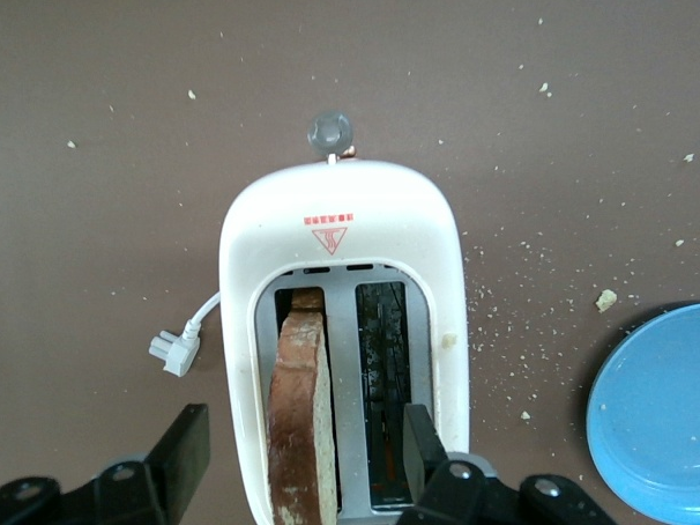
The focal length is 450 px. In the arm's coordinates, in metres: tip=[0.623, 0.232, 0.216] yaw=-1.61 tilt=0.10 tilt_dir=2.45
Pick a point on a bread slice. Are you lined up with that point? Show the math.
Bread slice: pixel (300, 418)
Going straight down, the gripper lands at: (307, 416)
Offset right in the image ≈ -0.002 m
Offset up in the image ≈ 0.000 m
Image right, in the arm's axes = (cos(yaw), sin(yaw)) = (cos(-1.61), sin(-1.61)) = (-0.039, -0.999)
Image up, in the arm's axes = (-sin(yaw), cos(yaw)) = (0.999, -0.039)
Move = offset right × image right + offset up × image up = -0.002 × (-0.039, -0.999) + 0.000 × (0.999, -0.039) = (0.000, 0.002) m
Goal = tip + move = (0.623, 0.232) + (0.000, 0.002) = (0.623, 0.234) m
Distance to move = √(0.000² + 0.002²) = 0.002 m
Lined up (within 0.02 m)? 0.002 < 0.02, so yes
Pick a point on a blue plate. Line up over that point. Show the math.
Blue plate: pixel (645, 397)
Going straight down, the gripper lands at: (307, 416)
Offset right in the image ≈ 0.264 m
Offset up in the image ≈ -0.104 m, after correcting for the viewing angle (in raw pixels, the point is above the landing spot)
Image right, in the arm's axes = (cos(yaw), sin(yaw)) = (cos(-1.61), sin(-1.61)) = (-0.039, -0.999)
Image up, in the arm's axes = (-sin(yaw), cos(yaw)) = (0.999, -0.039)
Move = offset right × image right + offset up × image up = 0.264 × (-0.039, -0.999) + (-0.104) × (0.999, -0.039) = (-0.114, -0.260) m
Goal = tip + move = (0.623, 0.232) + (-0.114, -0.260) = (0.509, -0.028) m
Distance to move = √((-0.114)² + (-0.260)²) = 0.284 m
Lined up to begin with (within 0.02 m)? 0.284 ≥ 0.02, so no
